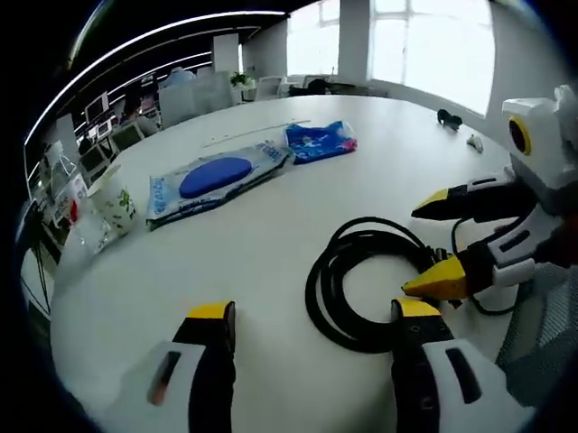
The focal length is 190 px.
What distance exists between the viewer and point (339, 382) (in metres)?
0.09

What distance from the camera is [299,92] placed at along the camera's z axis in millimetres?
2189

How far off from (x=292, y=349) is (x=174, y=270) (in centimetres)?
12.8

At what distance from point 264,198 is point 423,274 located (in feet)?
0.60

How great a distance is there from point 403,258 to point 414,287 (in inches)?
2.01

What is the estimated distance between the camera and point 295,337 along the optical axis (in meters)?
0.11

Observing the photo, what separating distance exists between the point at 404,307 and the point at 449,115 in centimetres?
109.7

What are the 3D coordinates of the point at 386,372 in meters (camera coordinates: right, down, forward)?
(0.053, 0.099, 0.090)

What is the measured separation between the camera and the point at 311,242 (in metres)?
0.17

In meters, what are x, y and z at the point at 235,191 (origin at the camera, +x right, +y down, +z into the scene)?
(-0.088, -0.038, 0.221)

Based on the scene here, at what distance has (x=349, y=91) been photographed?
211.2 cm

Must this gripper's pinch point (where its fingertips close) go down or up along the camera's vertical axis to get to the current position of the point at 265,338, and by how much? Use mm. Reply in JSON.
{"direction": "down", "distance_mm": 28}

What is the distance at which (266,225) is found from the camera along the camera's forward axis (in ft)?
0.62

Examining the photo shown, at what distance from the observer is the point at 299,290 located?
13.9cm

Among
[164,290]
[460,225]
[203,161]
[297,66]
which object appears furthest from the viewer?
[297,66]

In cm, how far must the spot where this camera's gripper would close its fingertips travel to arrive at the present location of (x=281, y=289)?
2.3

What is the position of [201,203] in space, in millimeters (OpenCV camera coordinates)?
(-126, -23, 205)

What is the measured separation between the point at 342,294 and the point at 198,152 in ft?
1.33

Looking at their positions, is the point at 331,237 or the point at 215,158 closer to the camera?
the point at 331,237

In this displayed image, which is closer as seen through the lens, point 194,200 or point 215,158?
point 194,200

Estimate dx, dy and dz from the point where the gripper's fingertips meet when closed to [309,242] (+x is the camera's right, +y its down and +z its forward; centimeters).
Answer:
(0.5, -3.3, 4.9)

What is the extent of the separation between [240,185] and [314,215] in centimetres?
10.1

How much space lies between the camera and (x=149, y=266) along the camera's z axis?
0.476 feet

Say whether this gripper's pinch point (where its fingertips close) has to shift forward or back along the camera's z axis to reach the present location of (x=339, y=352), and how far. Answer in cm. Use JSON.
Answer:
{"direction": "back", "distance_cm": 2.0}

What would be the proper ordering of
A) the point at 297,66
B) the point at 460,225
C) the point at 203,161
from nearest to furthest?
the point at 460,225, the point at 203,161, the point at 297,66

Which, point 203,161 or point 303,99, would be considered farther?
point 303,99

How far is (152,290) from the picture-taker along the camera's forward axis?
0.13 meters
